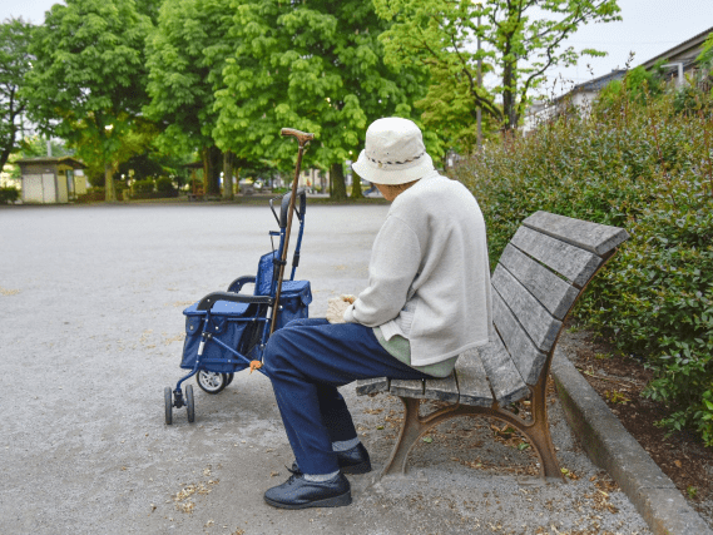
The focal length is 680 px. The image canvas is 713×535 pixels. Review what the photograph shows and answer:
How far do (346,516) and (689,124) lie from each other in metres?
3.88

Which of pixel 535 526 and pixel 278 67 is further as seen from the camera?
pixel 278 67

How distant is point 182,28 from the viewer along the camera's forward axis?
37.5m

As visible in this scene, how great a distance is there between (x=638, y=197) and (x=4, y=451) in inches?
155

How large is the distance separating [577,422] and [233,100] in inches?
1267

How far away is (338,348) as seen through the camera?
2909mm

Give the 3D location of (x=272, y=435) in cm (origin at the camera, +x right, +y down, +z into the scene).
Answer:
(-48, 96, 389)

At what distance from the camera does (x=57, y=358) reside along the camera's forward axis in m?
5.48

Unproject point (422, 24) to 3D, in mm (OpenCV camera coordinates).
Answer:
(1828, -6695, 18750)

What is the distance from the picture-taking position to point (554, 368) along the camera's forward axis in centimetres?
437

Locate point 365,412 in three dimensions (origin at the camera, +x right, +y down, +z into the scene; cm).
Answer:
(5, 90, 422)

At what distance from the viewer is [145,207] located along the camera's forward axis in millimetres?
37540

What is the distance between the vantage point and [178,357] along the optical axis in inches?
217

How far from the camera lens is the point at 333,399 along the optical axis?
11.0 ft

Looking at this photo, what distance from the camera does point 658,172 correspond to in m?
3.96

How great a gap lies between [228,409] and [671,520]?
2.67m

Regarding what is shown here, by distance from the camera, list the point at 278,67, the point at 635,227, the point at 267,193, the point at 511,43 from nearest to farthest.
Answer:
1. the point at 635,227
2. the point at 511,43
3. the point at 278,67
4. the point at 267,193

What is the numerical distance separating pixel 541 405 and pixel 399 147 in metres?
1.28

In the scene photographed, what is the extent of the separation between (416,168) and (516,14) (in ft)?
52.8

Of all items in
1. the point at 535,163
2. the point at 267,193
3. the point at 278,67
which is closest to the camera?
the point at 535,163

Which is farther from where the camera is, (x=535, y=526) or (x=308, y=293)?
(x=308, y=293)

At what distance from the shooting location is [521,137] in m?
9.51
